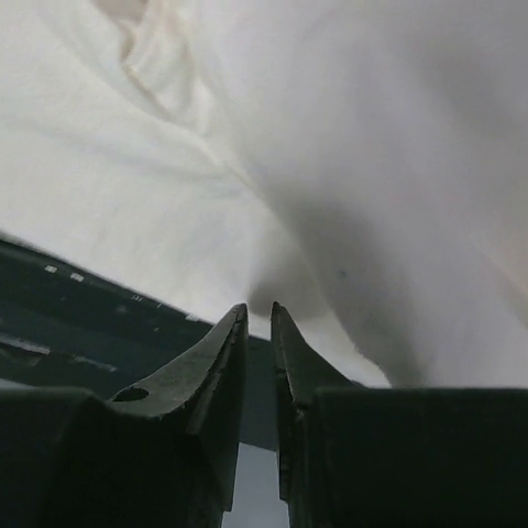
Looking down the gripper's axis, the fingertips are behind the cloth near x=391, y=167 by 1.7 cm.
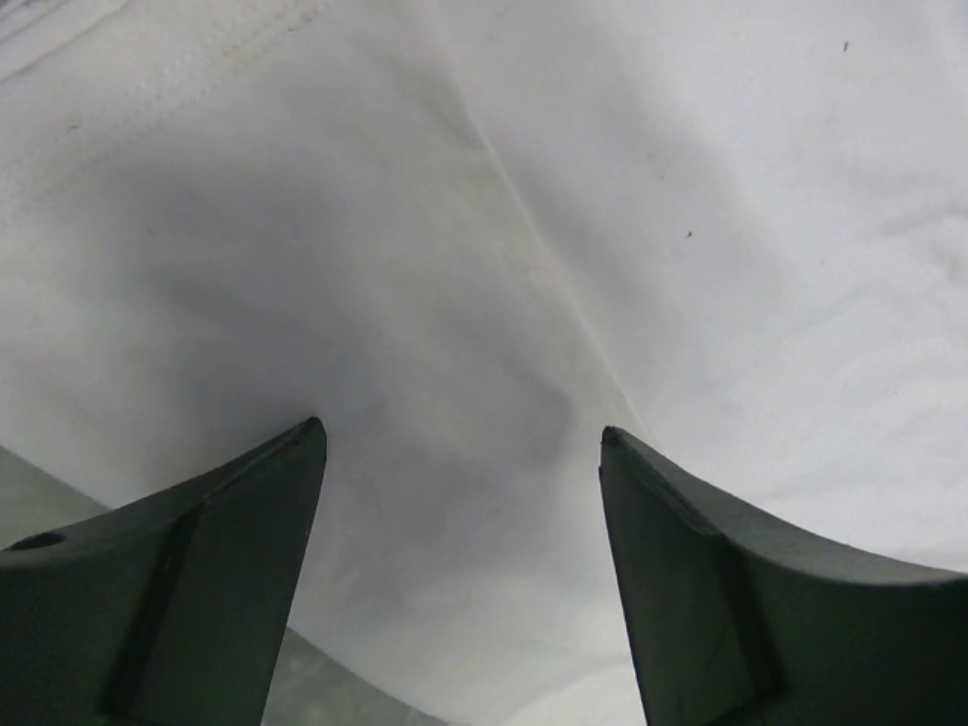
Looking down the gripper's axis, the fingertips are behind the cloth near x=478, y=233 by 3.8 cm.
